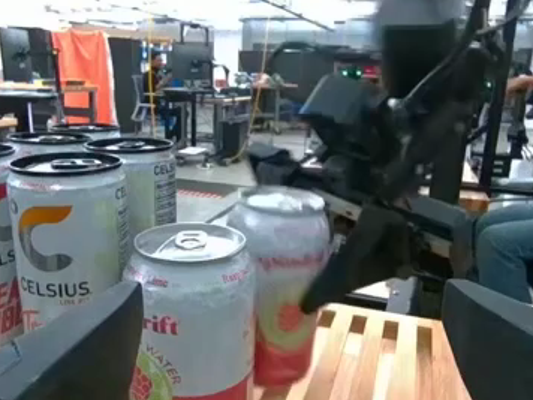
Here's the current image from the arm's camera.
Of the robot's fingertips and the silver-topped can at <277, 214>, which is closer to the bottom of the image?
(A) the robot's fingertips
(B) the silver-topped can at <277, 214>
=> (A)
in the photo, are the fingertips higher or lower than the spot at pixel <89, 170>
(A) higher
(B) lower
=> (B)
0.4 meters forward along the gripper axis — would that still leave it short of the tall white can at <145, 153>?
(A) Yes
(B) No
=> (B)
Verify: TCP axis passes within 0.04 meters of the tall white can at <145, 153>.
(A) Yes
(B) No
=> (B)
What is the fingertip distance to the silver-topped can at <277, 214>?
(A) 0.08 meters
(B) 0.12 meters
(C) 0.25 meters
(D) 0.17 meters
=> (D)
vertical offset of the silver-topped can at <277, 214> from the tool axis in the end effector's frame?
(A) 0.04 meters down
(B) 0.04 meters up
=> (A)
